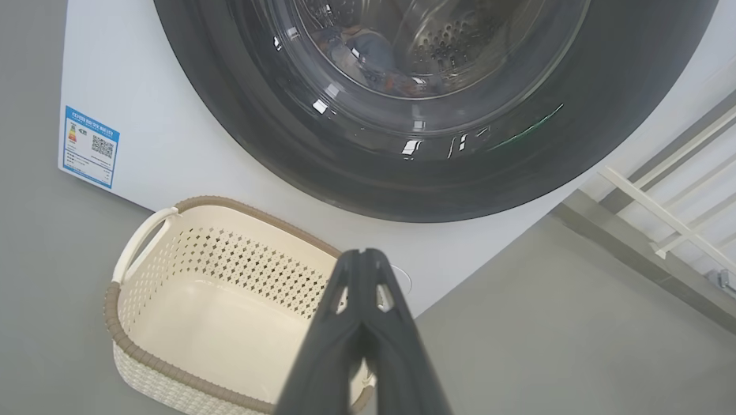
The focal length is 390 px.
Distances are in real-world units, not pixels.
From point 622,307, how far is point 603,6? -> About 111 cm.
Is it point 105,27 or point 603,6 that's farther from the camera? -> Point 105,27.
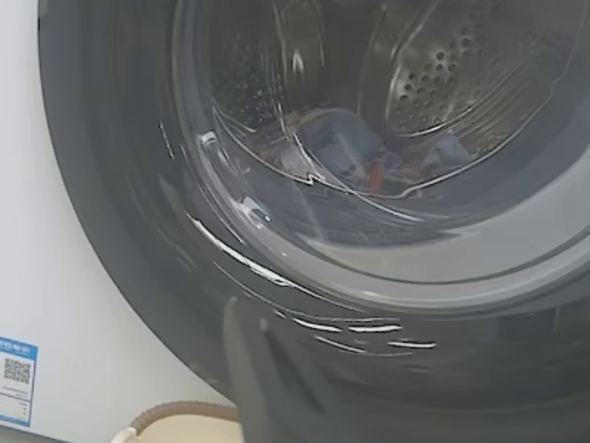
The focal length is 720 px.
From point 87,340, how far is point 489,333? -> About 31 cm.
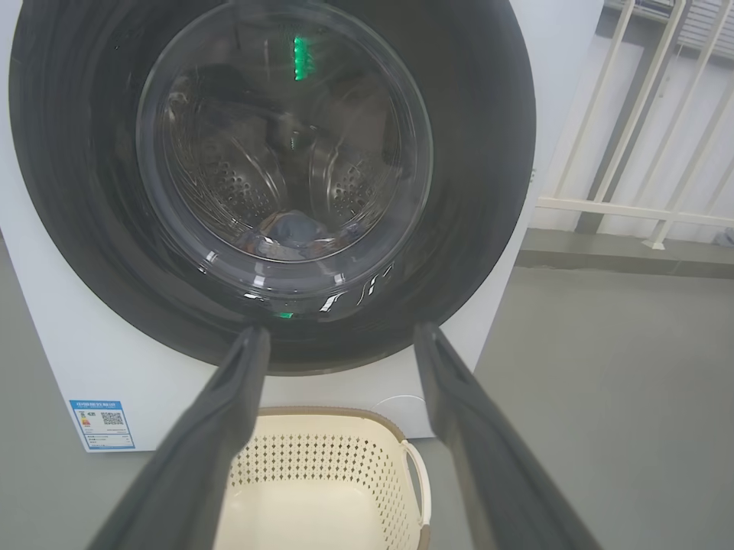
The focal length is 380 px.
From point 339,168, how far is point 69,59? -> About 24 cm.
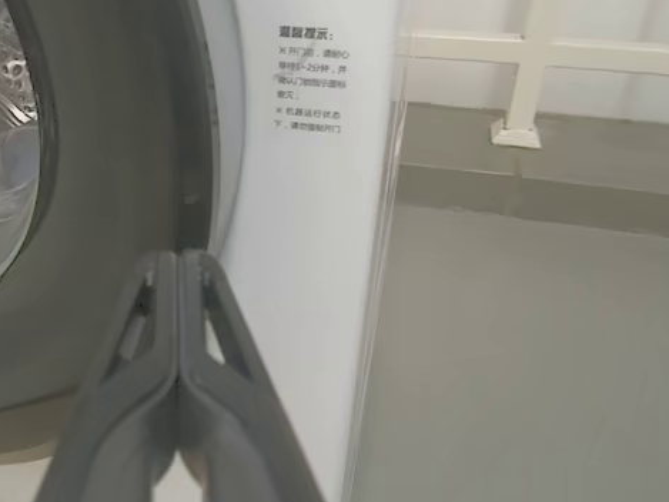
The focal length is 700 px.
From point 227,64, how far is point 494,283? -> About 69 cm.
